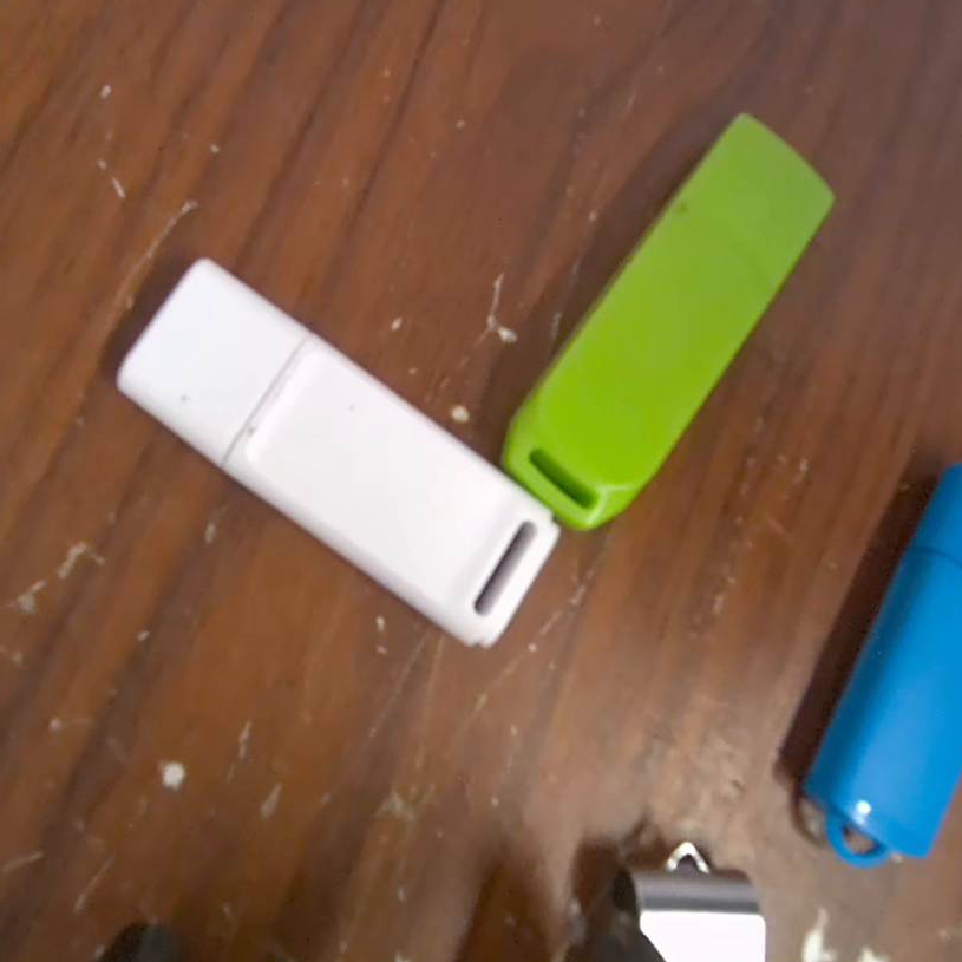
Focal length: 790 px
Query: How long is the green flash drive seen at x=663, y=327, measured along its longest visible side?
A: 36.6 cm
B: 20.0 cm
C: 11.0 cm
D: 6.0 cm
Result: D
Query: how wide would u say the green flash drive seen at x=663, y=327 is
Result: 1.9 cm
Query: Please report the distance between the lens and the blue flash drive seen at x=930, y=659.
A: 31.2 cm
B: 18.4 cm
C: 10.9 cm
D: 6.4 cm
Result: C
Query: Estimate the distance between the camera and the green flash drive seen at x=663, y=327.
A: 10.6 cm
B: 15.2 cm
Result: A
Query: How far away from the viewer does the white flash drive seen at x=344, y=452 sit?
A: 9.8 cm
B: 5.8 cm
C: 3.4 cm
D: 16.5 cm
Result: A
